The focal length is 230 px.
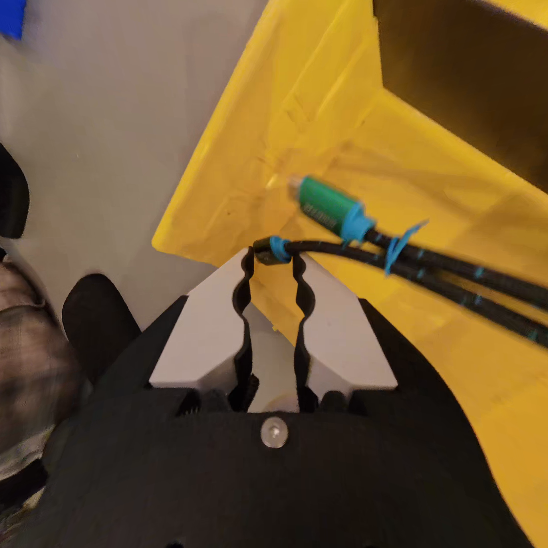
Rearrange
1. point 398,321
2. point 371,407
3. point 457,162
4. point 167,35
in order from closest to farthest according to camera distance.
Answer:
1. point 371,407
2. point 457,162
3. point 398,321
4. point 167,35

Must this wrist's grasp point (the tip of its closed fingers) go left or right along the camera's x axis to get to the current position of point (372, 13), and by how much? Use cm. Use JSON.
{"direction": "right", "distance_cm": 4.1}

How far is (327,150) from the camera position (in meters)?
0.155

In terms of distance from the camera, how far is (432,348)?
0.159 meters

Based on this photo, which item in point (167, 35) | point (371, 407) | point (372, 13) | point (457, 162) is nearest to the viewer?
point (371, 407)

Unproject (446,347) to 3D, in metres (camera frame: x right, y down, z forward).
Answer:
(0.117, 0.050, 0.155)

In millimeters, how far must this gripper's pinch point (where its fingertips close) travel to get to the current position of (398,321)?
103

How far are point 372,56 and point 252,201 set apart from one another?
0.306ft

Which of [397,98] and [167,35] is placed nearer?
[397,98]

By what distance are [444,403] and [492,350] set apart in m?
0.127

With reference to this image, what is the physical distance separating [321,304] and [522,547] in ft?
0.216

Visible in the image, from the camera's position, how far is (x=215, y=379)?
0.065 meters

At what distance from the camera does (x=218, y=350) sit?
0.237 ft

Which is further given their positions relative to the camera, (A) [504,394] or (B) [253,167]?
(A) [504,394]

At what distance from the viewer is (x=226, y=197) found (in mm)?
122

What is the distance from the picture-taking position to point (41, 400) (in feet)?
1.068

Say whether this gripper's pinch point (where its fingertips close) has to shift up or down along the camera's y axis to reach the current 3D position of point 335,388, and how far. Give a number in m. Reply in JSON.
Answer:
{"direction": "down", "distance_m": 0.048}

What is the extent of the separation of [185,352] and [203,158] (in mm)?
76

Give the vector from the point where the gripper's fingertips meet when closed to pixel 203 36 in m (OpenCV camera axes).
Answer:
(-0.063, -0.194, 0.049)

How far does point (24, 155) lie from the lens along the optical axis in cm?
35.1

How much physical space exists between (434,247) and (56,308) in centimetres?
51.4

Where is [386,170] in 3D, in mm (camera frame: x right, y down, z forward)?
(77, -71, 157)

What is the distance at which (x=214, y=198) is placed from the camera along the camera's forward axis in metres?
0.117

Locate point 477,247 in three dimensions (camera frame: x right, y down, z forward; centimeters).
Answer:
(12.5, -1.7, 14.1)

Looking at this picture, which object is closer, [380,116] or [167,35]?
[380,116]

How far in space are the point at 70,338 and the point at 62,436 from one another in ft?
0.524

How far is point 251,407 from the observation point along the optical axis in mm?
234
